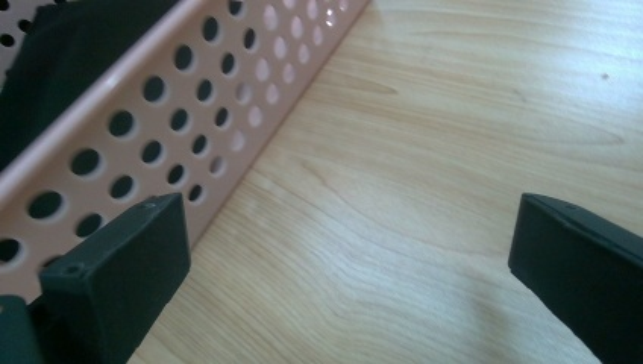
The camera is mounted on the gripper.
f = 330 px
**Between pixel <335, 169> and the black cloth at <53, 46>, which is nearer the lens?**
It looks like pixel <335, 169> is nearer.

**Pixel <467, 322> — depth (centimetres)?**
11.5 centimetres, roughly.

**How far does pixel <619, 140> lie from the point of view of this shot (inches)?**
Somewhere near 5.3 inches.

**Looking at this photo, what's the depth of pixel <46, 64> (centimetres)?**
Roughly 18.5 centimetres from the viewpoint.

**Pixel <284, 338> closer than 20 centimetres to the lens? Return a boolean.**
true

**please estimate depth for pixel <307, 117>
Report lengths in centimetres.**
About 17.9 centimetres from the camera.

